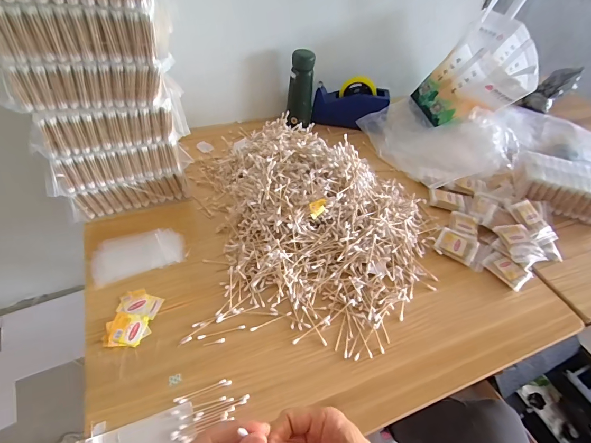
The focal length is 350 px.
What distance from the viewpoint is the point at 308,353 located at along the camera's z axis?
0.527 meters

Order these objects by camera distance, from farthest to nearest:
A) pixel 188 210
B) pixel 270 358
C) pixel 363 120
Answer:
pixel 363 120
pixel 188 210
pixel 270 358

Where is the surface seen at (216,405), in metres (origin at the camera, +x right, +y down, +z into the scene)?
(-0.107, 0.249, 0.470)

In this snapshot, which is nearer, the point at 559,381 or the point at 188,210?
the point at 188,210

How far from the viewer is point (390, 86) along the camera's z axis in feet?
3.491

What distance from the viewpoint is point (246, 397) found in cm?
48.0

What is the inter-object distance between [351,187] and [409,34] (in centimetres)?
59.8

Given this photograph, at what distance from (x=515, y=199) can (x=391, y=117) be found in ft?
1.170

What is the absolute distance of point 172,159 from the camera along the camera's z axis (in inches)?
25.69

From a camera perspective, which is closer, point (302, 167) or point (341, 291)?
point (341, 291)

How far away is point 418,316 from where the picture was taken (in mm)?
582

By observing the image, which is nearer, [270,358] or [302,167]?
[270,358]

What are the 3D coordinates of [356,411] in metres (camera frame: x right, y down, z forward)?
(0.087, 0.270, 0.491)

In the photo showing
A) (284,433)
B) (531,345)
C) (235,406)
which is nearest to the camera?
(284,433)

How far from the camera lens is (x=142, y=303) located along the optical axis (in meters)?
0.563

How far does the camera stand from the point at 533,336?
589 millimetres

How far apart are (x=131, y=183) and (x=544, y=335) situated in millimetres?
785

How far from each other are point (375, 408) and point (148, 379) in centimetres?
32.7

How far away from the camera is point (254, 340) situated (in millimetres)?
535

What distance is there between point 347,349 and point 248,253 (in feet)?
0.763

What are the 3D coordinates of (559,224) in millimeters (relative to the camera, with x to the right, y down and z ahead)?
(580, 8, 760)

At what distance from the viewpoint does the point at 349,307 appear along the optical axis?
0.580m

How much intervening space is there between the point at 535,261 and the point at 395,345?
330 mm
